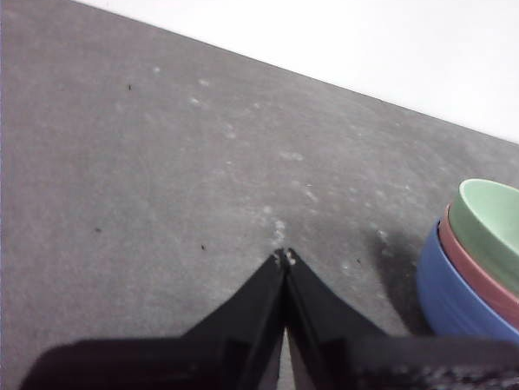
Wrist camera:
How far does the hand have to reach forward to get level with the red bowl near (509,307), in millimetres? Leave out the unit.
83

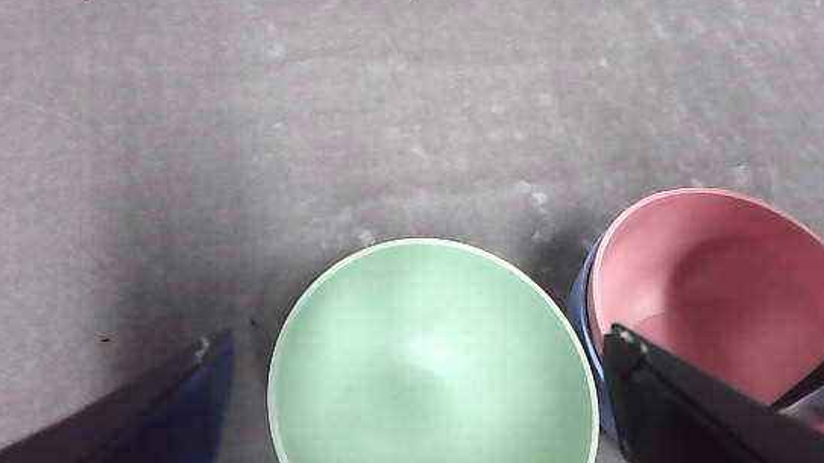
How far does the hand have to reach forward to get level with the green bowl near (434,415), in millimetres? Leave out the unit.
192

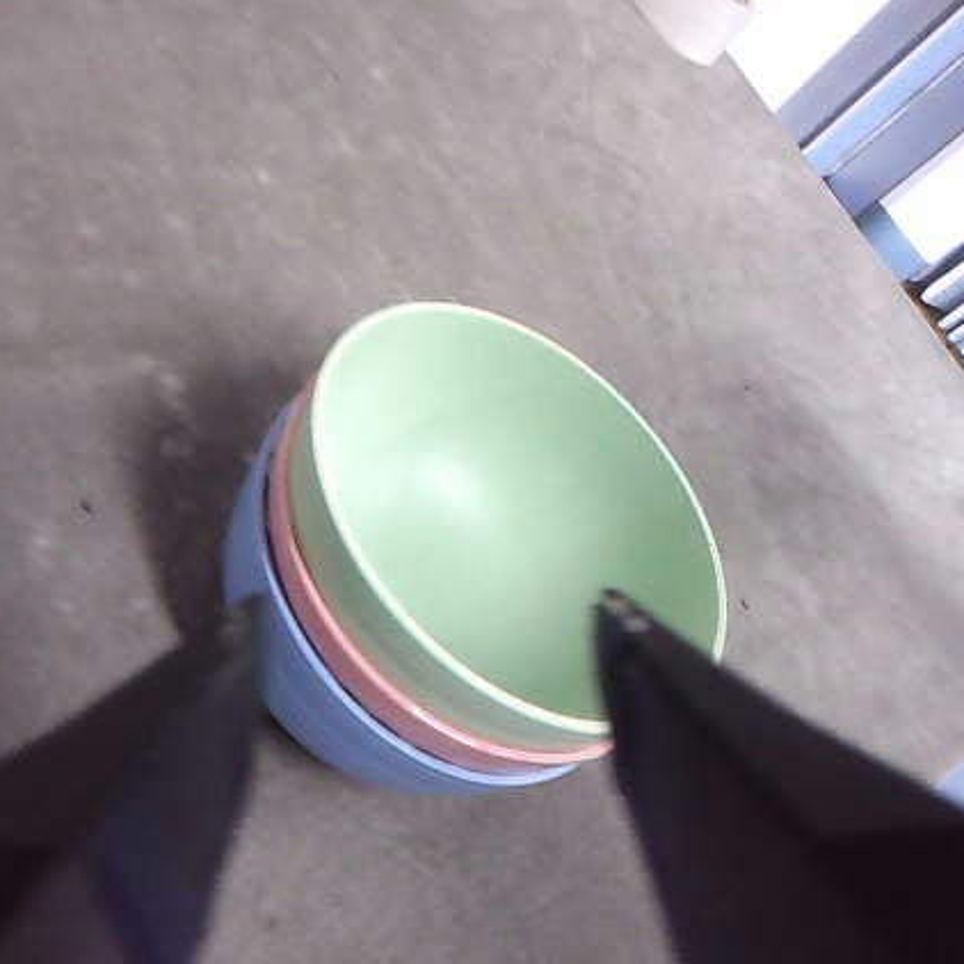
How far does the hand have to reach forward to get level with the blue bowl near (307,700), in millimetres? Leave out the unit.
132

